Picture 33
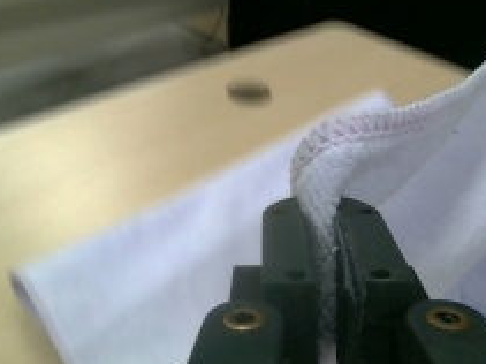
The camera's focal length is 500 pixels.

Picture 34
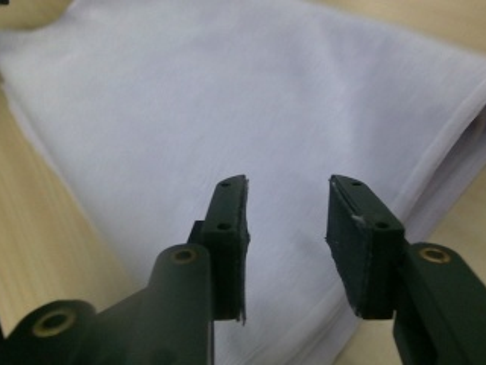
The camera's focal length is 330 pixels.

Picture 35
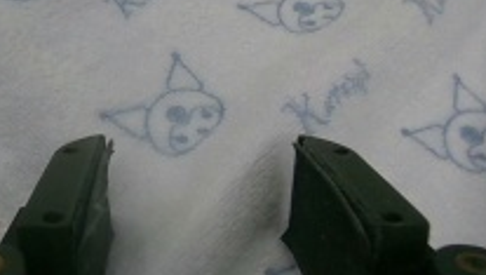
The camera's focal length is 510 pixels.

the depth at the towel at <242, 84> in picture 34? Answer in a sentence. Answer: The range from the camera to the towel at <242, 84> in picture 34 is 8.6 in.
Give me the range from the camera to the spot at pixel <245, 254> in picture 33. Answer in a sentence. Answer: The camera sees the spot at pixel <245, 254> in picture 33 at a depth of 13.9 in.
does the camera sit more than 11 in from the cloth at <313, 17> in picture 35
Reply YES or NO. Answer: NO.
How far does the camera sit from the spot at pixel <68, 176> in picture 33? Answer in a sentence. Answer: The range from the camera to the spot at pixel <68, 176> in picture 33 is 16.7 in.
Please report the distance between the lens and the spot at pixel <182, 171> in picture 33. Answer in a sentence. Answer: From the lens, the spot at pixel <182, 171> in picture 33 is about 17.0 in away.
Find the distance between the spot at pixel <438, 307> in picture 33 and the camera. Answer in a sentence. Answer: As far as I can tell, the spot at pixel <438, 307> in picture 33 is 2.8 in from the camera.
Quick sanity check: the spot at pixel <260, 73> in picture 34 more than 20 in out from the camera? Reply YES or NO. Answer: NO.
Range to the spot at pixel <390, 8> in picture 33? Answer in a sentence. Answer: From where the picture was taken, the spot at pixel <390, 8> in picture 33 is about 50.3 in away.
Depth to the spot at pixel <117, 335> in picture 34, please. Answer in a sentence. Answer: The distance from the camera to the spot at pixel <117, 335> in picture 34 is 2.2 in.
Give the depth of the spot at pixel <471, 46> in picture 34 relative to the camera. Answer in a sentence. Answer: In camera coordinates, the spot at pixel <471, 46> in picture 34 has a depth of 7.8 in.
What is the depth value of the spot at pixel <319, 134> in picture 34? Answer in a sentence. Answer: The camera is separated from the spot at pixel <319, 134> in picture 34 by 7.1 in.
